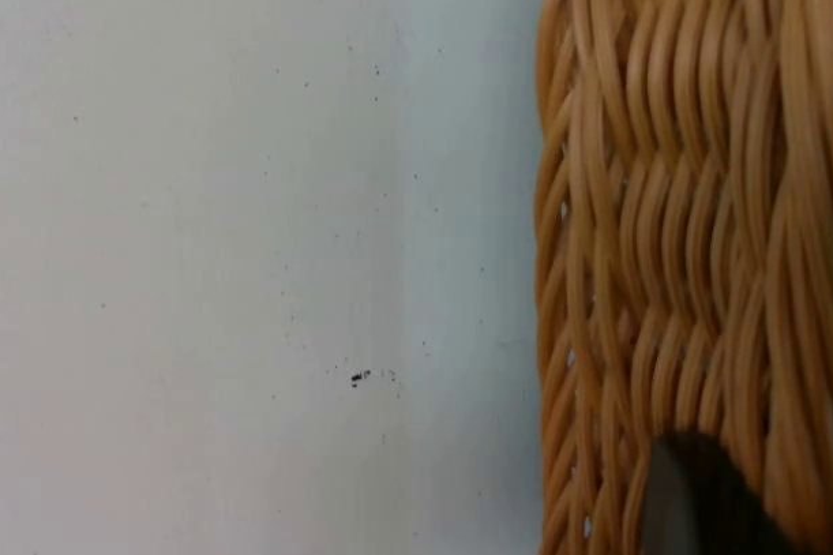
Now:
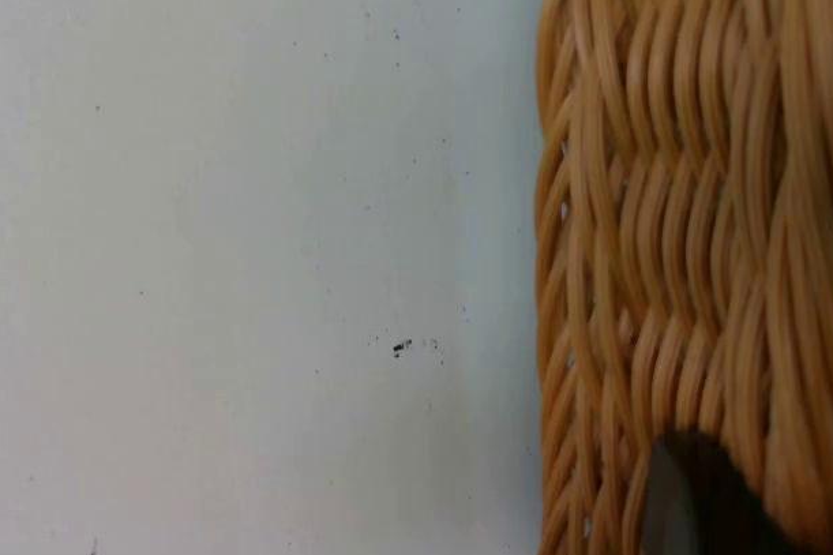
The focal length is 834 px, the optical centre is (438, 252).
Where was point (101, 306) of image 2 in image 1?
[65, 324]
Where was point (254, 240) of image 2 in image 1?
[225, 268]
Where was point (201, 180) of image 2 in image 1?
[177, 204]
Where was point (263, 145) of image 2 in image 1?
[242, 173]
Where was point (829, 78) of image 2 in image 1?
moved
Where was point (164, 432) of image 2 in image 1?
[118, 457]
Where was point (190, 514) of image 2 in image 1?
[137, 543]
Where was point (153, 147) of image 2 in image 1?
[132, 169]
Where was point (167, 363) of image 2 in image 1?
[127, 386]
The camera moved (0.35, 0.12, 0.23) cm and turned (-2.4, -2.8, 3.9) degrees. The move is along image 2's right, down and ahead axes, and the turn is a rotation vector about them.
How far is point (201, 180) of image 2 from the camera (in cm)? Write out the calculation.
Same point in image 1: (177, 204)
Lens distortion: small
Corrected for the turn = (177, 204) rotated by (2.4, 2.8, -3.9) degrees = (217, 186)
Shift in x = 217 − 201 = 16 px
Pixels from centre = 217 − 438 = -221 px
Depth = (focal length × move right − pixels from centre × move ahead) ÷ shift = (834 × 0.35 − (-221) × 0.23) ÷ 16 = (291.9 − (-50.83)) ÷ 16 = 342.73 ÷ 16 = 21.4 cm
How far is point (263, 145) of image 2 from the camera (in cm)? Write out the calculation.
Same point in image 1: (242, 173)
Lens distortion: small
Corrected for the turn = (242, 173) rotated by (2.4, 2.8, -3.9) degrees = (278, 151)
Shift in x = 278 − 263 = 15 px
Pixels from centre = 278 − 438 = -160 px
Depth = (focal length × move right − pixels from centre × move ahead) ÷ shift = (834 × 0.35 − (-160) × 0.23) ÷ 15 = (291.9 − (-36.8)) ÷ 15 = 328.7 ÷ 15 = 21.9 cm
